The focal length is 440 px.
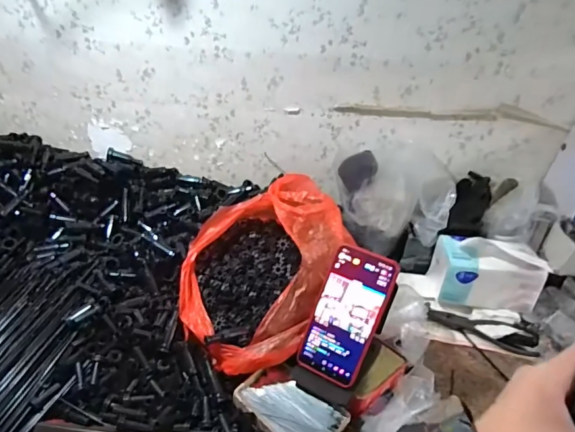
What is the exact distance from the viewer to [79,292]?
0.626 metres

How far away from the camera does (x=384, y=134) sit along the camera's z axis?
32.00 inches

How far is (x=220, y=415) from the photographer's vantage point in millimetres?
517

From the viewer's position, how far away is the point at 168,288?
643mm

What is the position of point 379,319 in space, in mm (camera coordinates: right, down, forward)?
(107, 125, 511)

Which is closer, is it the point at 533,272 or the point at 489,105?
the point at 533,272

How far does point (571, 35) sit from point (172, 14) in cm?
60.4

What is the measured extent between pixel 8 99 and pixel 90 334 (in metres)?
0.543

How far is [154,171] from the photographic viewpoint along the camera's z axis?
87.3 cm

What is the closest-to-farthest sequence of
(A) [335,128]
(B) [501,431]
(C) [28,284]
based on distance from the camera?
(B) [501,431] < (C) [28,284] < (A) [335,128]

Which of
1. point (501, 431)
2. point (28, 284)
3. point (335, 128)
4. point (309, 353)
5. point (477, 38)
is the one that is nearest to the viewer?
point (501, 431)

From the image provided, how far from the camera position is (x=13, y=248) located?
708mm

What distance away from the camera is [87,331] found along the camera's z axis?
0.576 m

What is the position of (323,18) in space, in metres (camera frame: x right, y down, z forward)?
(0.052, -0.295, 0.724)

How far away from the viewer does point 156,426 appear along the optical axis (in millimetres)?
502

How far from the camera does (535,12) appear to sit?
2.304 ft

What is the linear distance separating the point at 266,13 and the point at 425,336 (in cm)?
55.8

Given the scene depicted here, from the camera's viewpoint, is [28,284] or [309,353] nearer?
[309,353]

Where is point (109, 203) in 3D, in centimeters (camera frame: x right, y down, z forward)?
(-35.2, -2.0, 84.4)

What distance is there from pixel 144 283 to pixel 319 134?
1.345 ft

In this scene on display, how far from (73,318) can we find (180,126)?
414 mm

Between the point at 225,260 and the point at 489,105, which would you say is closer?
the point at 225,260

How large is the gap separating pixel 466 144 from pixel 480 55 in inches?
5.72
